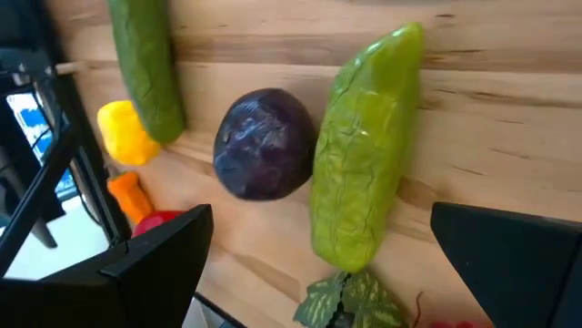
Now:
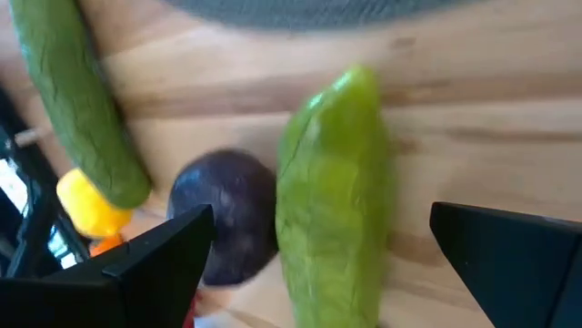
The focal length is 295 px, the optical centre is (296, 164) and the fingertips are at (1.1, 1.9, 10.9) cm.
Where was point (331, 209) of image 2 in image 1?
[369, 133]
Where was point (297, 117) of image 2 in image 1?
[354, 60]
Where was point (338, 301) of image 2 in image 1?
[355, 217]
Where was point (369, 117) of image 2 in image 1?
[414, 64]
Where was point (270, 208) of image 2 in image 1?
[309, 140]
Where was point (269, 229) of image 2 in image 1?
[306, 156]
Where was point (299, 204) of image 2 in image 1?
[343, 129]
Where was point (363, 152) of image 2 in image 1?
[403, 92]
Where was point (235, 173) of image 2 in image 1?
[287, 105]
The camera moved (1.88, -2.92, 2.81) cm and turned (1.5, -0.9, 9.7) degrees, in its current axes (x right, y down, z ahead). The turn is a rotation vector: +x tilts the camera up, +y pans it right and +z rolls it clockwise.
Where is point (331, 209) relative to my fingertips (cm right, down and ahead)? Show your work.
Same point in image 1: (369, 133)
Lens distortion: small
With the camera's turn undone = (369, 133) rotated by (-1.5, 0.9, -9.7) degrees = (368, 128)
Shift in y = 128 - 209 = -81 px
Pixels from centre = 128 - 164 = -36 px
Depth = (focal length * move down - pixels from centre * move ahead) / shift = (295 * (-2.92) - (-36) * 2.81) / (-81) = (-861.4 - (-101.16)) / (-81) = -760.24 / (-81) = 9.4 cm
Right of the camera = (x - centre x) * depth / focal length = (331 - 296) * 9.4 / 295 = 1.1 cm
Down from the camera = (y - centre y) * depth / focal length = (209 - 164) * 9.4 / 295 = 1.4 cm
Offset = (right, down, depth) - fingertips = (1.1, 1.4, 9.4) - (1.1, 1.9, 10.9) = (0.0, -0.5, -1.5) cm
Between the fingers? yes
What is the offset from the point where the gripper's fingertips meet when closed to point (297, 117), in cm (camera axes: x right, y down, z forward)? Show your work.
Same point in image 1: (354, 60)
Lens distortion: small
With the camera's turn undone = (354, 60) rotated by (-1.5, 0.9, -9.7) degrees = (341, 60)
Shift in y = 60 - 117 = -57 px
Pixels from centre = 60 - 164 = -104 px
Depth = (focal length * move down - pixels from centre * move ahead) / shift = (295 * (-2.92) - (-104) * 2.81) / (-57) = (-861.4 - (-292.24)) / (-57) = -569.16 / (-57) = 10.0 cm
Right of the camera = (x - centre x) * depth / focal length = (297 - 296) * 10.0 / 295 = 0.0 cm
Down from the camera = (y - centre y) * depth / focal length = (117 - 164) * 10.0 / 295 = -1.6 cm
Offset = (right, down, depth) - fingertips = (0.0, -1.6, 10.0) - (1.1, 1.9, 10.9) = (-1.1, -3.5, -0.9) cm
Between the fingers? no
